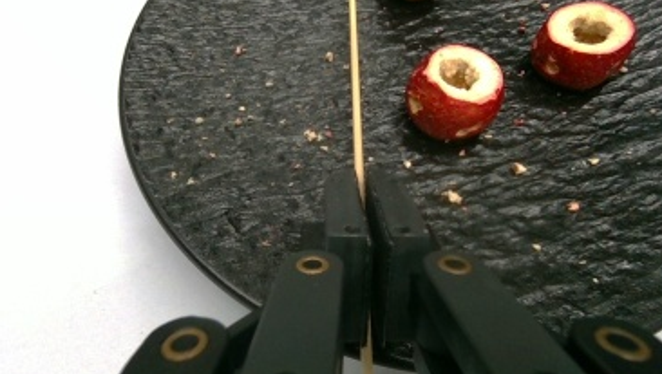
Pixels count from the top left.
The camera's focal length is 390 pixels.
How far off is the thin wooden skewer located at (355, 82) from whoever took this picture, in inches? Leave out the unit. 5.5
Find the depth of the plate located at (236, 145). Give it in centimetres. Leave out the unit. 12.5
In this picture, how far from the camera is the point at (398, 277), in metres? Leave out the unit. 0.077
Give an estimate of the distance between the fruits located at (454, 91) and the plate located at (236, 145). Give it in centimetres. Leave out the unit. 7.2
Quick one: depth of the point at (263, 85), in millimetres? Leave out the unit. 140
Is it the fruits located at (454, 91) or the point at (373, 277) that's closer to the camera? point at (373, 277)
